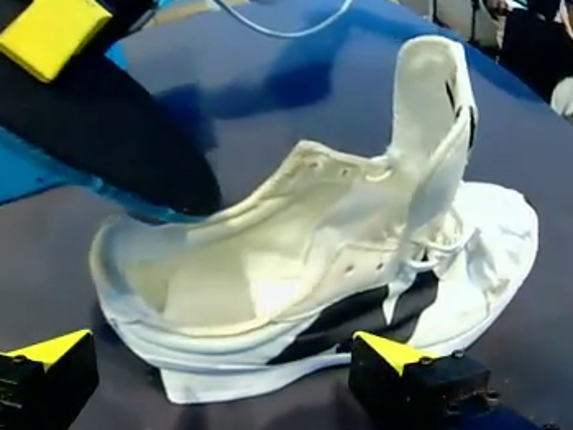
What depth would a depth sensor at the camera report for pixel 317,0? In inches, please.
Roughly 30.3 inches from the viewpoint.
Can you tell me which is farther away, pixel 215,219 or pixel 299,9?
Pixel 299,9 is deeper.
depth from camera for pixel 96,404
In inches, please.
It's about 7.6 inches away.
